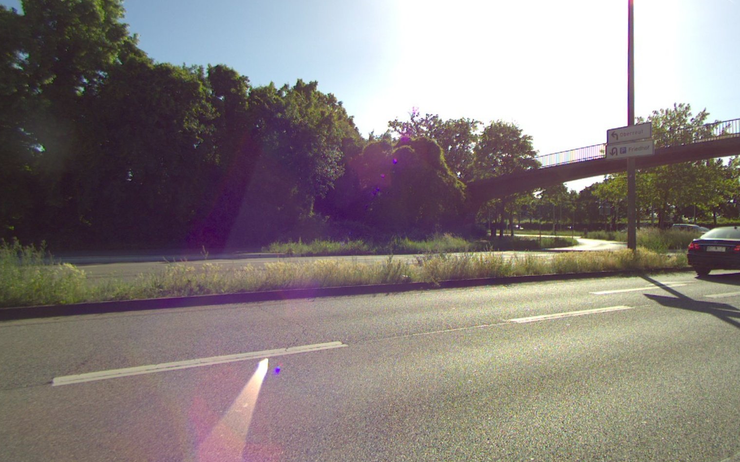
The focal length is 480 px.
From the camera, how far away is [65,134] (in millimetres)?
22143

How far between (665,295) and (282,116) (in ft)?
81.3

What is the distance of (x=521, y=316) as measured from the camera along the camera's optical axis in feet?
26.1

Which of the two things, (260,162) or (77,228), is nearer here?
(77,228)

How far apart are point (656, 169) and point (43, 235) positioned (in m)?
41.6

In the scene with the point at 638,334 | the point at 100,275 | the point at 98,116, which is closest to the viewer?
the point at 638,334

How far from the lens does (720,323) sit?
7.75 m

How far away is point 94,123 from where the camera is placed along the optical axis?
76.7 ft

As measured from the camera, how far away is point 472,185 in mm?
44512

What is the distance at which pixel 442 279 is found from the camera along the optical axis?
11477 millimetres

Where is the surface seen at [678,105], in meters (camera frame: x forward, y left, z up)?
(38.17, -24.31, 9.51)

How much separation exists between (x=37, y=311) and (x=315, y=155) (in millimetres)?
23179

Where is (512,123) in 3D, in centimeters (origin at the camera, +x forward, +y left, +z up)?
(4687, -1389, 1006)

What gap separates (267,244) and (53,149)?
11.8 metres

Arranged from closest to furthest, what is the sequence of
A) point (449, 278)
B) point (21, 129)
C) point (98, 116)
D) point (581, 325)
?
point (581, 325) < point (449, 278) < point (98, 116) < point (21, 129)

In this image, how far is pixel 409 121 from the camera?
61.2 m

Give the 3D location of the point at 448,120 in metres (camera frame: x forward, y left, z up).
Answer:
(56.02, -9.21, 12.40)

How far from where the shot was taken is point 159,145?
76.7 feet

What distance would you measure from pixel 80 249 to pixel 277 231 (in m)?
11.5

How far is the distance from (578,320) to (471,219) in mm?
39522

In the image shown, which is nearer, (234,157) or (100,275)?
(100,275)

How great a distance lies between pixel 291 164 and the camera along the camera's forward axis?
29.7 m

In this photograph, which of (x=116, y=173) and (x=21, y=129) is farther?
(x=21, y=129)
